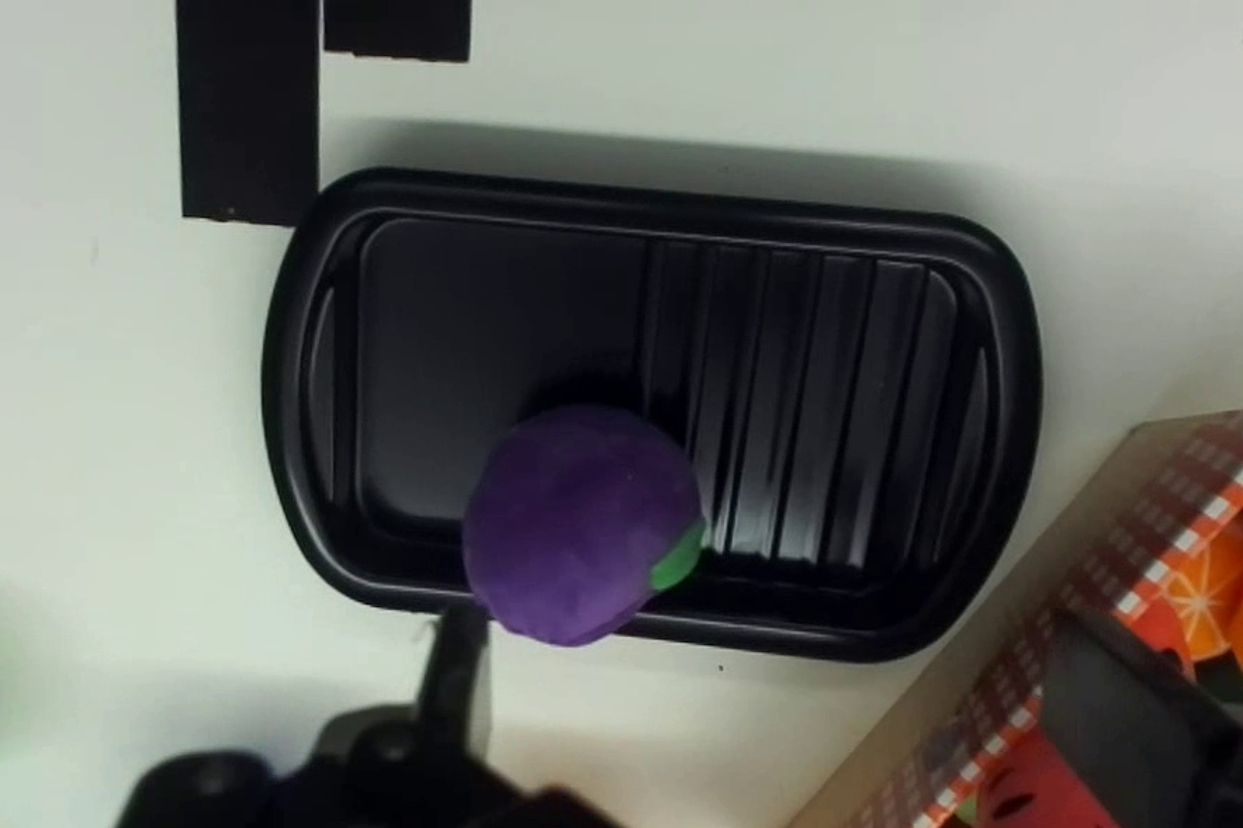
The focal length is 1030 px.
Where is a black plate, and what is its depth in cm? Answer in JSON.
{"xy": [813, 332], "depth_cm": 35.7}
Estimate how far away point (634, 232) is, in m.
0.331
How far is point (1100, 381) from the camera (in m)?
0.355
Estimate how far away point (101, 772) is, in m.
0.449
